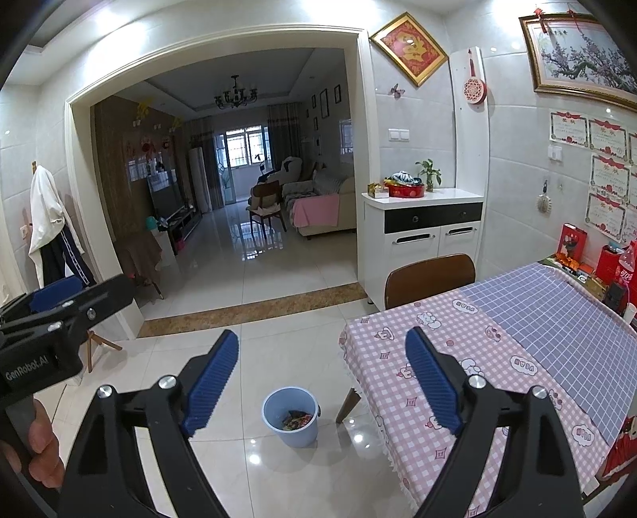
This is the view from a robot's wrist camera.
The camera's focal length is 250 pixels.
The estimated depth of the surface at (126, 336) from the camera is 1647 millimeters.
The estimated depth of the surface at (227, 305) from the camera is 2108 millimeters.
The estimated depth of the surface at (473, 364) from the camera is 511 millimeters.
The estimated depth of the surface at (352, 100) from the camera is 1505 millimeters.
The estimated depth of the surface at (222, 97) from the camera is 3119 millimeters.
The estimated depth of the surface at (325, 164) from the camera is 4517 millimeters.
